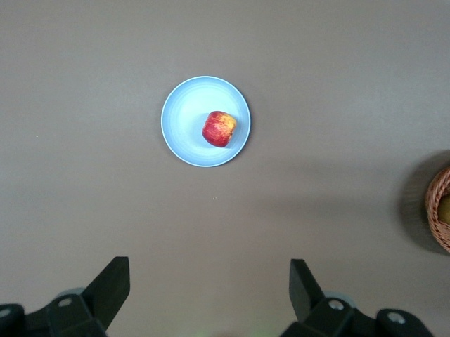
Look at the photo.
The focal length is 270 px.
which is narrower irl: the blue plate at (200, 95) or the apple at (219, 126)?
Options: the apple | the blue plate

the apple

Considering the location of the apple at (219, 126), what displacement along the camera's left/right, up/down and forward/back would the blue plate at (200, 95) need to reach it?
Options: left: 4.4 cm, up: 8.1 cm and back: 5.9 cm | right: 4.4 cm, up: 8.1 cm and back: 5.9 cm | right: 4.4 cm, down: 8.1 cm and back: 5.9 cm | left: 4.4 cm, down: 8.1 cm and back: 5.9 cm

right: 4.4 cm, down: 8.1 cm and back: 5.9 cm

